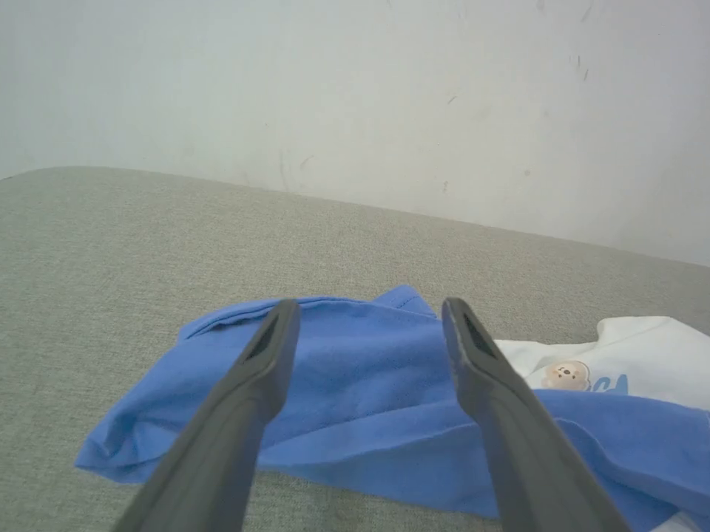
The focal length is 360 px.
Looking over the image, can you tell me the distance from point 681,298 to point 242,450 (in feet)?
1.491

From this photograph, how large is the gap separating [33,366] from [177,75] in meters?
0.460

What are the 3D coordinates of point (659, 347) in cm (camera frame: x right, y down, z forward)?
(17.7, 4.8, 19.7)

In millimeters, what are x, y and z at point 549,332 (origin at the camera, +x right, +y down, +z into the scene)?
(145, 50, 264)

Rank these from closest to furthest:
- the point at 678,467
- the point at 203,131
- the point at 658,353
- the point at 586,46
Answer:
the point at 678,467, the point at 658,353, the point at 586,46, the point at 203,131

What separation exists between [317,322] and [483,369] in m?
0.126

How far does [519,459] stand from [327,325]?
141 millimetres

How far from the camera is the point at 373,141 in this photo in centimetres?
55.8

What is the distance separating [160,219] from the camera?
1.109ft

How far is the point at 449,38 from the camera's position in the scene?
0.472 metres

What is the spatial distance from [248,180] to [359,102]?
0.219m

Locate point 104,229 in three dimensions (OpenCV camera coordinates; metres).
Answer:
(-0.207, -0.030, 0.312)

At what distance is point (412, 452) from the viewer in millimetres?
159

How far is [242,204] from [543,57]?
45.0cm

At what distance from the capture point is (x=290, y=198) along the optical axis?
425 millimetres

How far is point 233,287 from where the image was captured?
0.861 feet

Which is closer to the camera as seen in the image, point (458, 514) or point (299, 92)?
point (458, 514)

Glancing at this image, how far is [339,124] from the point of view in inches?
21.51

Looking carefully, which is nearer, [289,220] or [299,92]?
[289,220]

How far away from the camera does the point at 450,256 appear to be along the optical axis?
0.343 m

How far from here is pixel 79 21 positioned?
48.1 cm

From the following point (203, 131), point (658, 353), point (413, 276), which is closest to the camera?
point (658, 353)

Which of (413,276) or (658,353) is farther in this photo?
(413,276)
